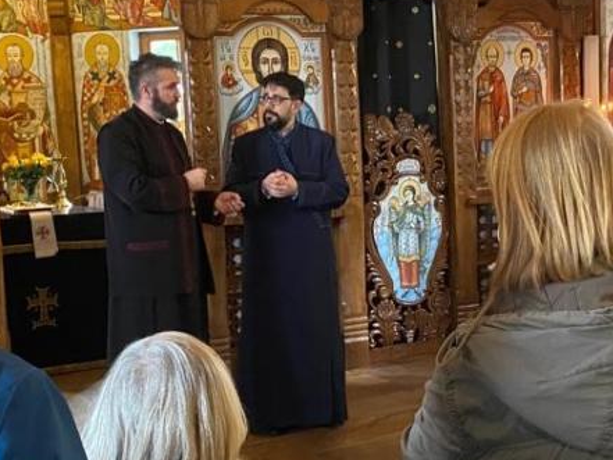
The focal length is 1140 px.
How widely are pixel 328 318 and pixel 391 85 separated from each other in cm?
218

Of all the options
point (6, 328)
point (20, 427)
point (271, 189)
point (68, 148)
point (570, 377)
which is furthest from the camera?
point (68, 148)

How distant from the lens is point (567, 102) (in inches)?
67.6

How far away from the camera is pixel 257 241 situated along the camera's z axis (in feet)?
18.8

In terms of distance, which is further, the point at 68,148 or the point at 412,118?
the point at 68,148

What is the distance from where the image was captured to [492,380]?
1.60 meters

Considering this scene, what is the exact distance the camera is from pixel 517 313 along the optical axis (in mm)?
1634

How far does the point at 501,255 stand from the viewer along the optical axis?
1685mm

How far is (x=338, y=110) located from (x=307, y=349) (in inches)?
78.6

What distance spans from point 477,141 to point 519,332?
20.1 ft

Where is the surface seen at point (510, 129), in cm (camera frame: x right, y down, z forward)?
(31, -15, 172)

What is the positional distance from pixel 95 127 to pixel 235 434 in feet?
27.3

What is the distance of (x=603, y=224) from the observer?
1.63 meters

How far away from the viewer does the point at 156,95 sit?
5297mm

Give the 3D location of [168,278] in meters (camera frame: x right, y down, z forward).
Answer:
(-0.63, 0.23, 5.31)

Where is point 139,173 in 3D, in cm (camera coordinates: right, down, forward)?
(-75, -26, 527)

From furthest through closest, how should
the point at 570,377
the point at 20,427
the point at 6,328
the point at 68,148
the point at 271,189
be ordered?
the point at 68,148
the point at 6,328
the point at 271,189
the point at 570,377
the point at 20,427

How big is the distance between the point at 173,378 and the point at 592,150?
2.41 ft

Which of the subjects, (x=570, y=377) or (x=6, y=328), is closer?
(x=570, y=377)

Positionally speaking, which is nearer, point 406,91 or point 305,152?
point 305,152

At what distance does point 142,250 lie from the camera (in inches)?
208

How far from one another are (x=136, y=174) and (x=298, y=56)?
2.12 m

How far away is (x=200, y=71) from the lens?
22.1 ft
